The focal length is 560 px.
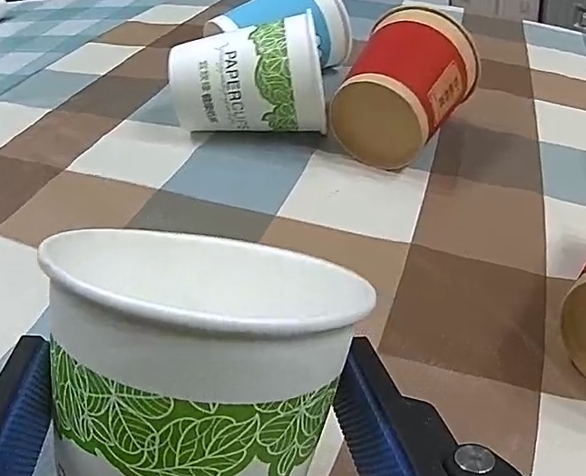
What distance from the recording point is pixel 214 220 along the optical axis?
0.278 meters

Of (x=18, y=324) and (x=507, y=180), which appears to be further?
(x=507, y=180)

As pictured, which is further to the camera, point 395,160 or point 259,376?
point 395,160

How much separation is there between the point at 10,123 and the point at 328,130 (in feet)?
0.766

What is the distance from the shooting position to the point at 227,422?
89mm

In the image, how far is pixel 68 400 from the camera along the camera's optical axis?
0.093 m

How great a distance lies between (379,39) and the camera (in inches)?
12.39

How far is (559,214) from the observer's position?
0.926 ft

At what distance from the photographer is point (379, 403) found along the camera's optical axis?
0.101 metres

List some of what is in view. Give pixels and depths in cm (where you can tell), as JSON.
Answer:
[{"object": "blue cup", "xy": [291, 4]}, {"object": "red cup", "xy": [408, 95], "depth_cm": 28.2}]

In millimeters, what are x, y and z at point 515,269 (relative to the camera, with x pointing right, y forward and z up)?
(107, 250, -16)

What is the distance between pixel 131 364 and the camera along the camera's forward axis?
8.5cm

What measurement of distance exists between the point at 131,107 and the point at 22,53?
41.6 cm

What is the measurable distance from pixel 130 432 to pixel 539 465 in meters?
0.151

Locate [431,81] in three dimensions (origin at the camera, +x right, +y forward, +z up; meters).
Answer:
(0.079, 0.293, 0.085)

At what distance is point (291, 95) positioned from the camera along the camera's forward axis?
0.308 m

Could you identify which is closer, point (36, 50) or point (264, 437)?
point (264, 437)

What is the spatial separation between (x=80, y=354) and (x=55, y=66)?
451mm
